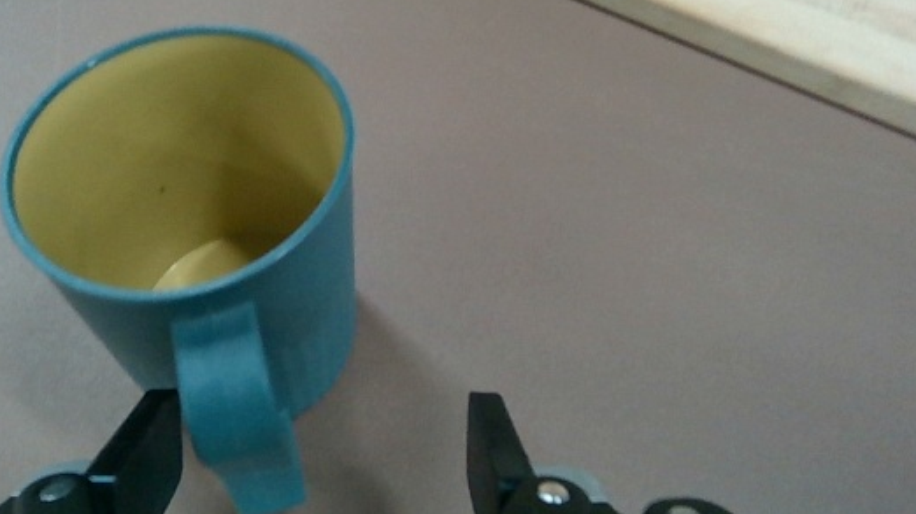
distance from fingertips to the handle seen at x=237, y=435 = 0.036 m
